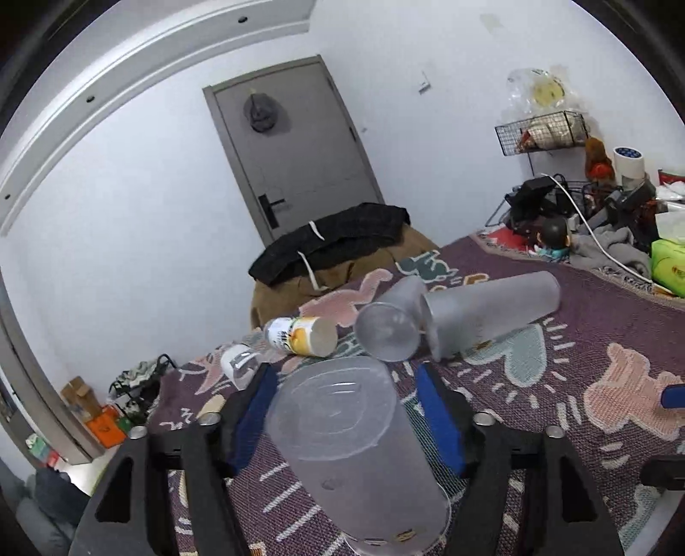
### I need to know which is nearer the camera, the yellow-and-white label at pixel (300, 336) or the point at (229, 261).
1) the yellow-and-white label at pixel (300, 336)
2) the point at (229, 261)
1) the yellow-and-white label at pixel (300, 336)

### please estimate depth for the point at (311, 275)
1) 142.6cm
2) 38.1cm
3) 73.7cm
3) 73.7cm

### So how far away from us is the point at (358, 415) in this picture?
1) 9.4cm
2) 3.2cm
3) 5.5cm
1) 9.4cm

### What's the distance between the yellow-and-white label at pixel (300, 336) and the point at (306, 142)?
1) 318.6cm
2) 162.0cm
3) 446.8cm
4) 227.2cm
2) 162.0cm

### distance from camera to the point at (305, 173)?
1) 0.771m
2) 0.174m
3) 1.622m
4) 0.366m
3) 1.622m

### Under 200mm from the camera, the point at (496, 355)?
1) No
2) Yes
1) No

